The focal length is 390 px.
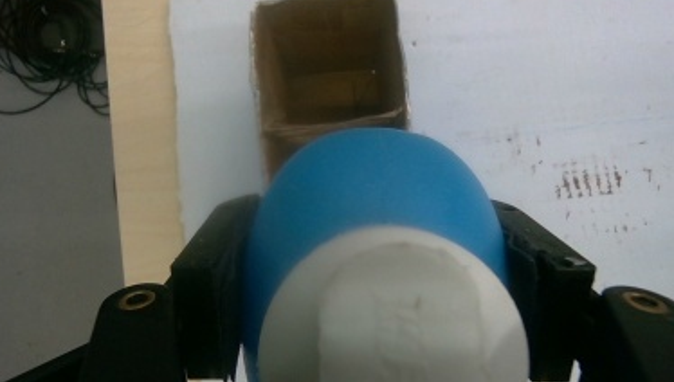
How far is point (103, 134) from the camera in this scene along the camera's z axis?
1.048 metres

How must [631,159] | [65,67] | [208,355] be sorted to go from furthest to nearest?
[65,67] → [631,159] → [208,355]

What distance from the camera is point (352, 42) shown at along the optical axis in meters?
0.362

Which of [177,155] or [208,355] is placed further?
[177,155]

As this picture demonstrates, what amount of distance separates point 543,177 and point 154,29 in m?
0.476

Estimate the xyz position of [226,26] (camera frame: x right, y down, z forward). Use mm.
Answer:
(-127, -189, 444)

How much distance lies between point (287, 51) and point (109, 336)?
33.9 centimetres

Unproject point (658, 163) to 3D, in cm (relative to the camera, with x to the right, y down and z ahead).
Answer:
(35.1, -3.0, 43.5)

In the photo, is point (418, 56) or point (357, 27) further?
point (418, 56)

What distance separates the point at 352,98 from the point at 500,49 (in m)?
0.174

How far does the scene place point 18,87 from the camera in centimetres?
105.5

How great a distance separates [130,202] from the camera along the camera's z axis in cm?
44.6

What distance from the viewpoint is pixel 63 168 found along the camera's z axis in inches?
41.25

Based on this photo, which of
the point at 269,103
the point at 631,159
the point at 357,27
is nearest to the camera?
the point at 269,103

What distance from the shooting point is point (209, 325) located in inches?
2.84

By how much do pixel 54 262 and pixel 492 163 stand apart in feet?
3.772

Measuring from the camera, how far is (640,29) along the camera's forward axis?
0.441m

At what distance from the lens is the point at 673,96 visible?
438 mm

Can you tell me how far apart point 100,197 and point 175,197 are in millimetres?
757

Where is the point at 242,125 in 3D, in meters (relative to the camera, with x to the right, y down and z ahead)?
(-0.107, -0.074, 0.438)

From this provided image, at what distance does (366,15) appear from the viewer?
312 mm

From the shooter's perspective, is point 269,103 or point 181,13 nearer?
point 269,103

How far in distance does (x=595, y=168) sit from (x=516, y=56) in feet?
0.493
